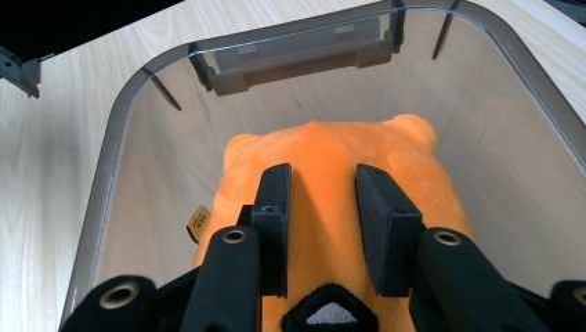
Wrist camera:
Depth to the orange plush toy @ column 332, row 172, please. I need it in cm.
10.1 cm

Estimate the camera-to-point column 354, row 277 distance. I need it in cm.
8.1 cm

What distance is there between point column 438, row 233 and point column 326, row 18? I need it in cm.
10.9 cm

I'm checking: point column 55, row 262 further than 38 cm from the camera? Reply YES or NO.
NO

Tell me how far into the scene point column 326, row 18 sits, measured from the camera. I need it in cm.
13.7 cm

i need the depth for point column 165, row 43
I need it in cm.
34.6 cm

